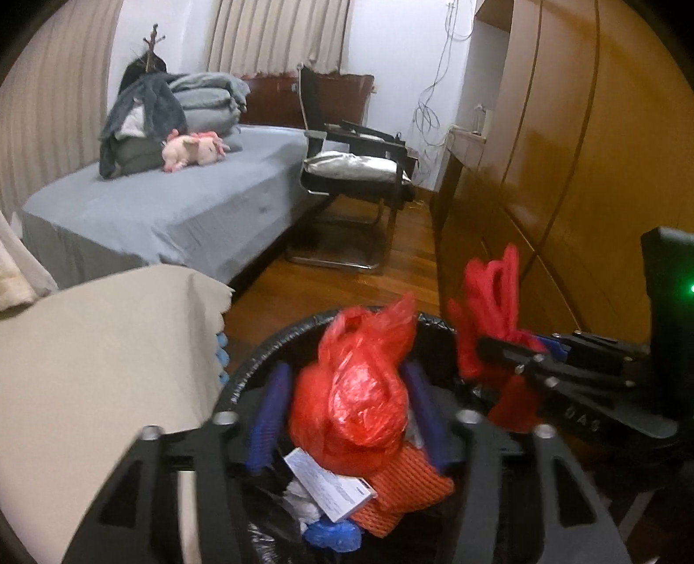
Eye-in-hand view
> How do point (202, 240) and point (490, 85) compare, which is closer to the camera? Return JSON.
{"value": "point (202, 240)"}
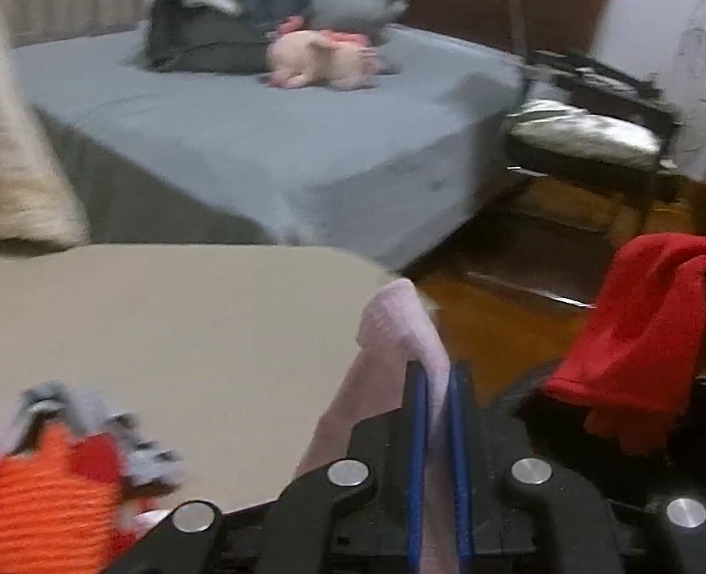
> How do point (665, 210) and point (507, 369) compare, which is closer to the camera? Return JSON.
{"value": "point (507, 369)"}
